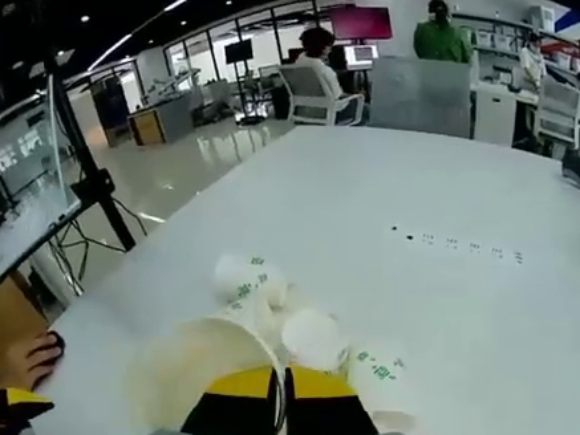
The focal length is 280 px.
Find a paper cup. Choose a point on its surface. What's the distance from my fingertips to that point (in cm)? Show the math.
Where the fingertips would meet: pixel (302, 345), depth: about 12.8 cm
Paper cup: pixel (240, 275), depth: about 34.2 cm
Ahead = object depth - fingertip depth = 34.2 - 12.8 = 21.4 cm
Right of the fingertips: about -5.9 cm
Down from the fingertips: about -0.1 cm
Straight-line distance = sqrt(ahead^2 + right^2 + down^2) = sqrt(21.4^2 + (-5.9)^2 + (-0.1)^2) = 22.2 cm
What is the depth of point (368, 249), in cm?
42.0
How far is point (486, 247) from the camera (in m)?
0.366
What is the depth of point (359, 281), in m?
0.372
